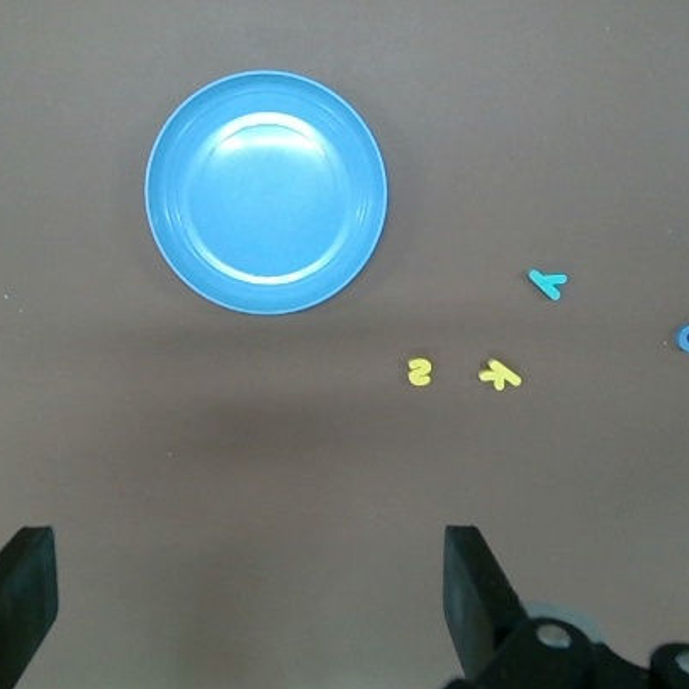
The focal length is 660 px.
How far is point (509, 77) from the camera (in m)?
0.543
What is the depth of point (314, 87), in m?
0.521
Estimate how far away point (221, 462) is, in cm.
60.5
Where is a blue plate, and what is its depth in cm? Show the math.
Position in the image: (263, 175)
Opposite edges: (266, 72), (266, 313)
Apparent span = 313 - 72 = 241 px
Physical span ≈ 19.7 cm
Depth = focal length * physical span / apparent span = 660 * 19.7 / 241 = 54.0 cm
